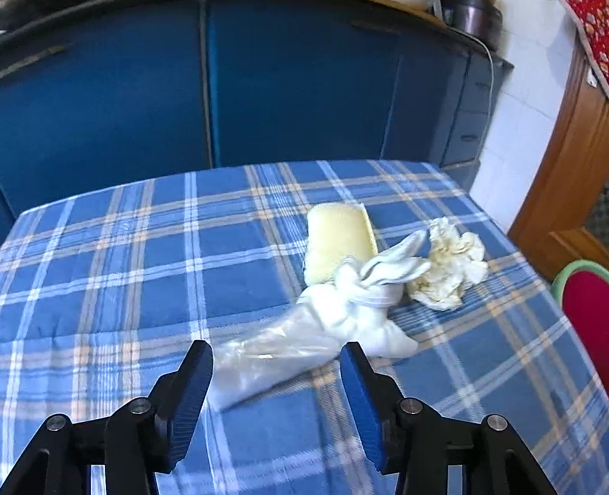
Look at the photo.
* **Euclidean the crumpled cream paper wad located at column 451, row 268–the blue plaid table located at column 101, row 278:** 26 centimeters.
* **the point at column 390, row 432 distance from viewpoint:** 7 centimeters.
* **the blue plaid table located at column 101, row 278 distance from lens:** 20 centimeters.
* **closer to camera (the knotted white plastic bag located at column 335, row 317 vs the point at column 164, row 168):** The knotted white plastic bag located at column 335, row 317.
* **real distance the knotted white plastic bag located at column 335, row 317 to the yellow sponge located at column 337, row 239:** 7 centimeters.
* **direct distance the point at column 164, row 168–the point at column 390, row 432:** 51 centimeters.
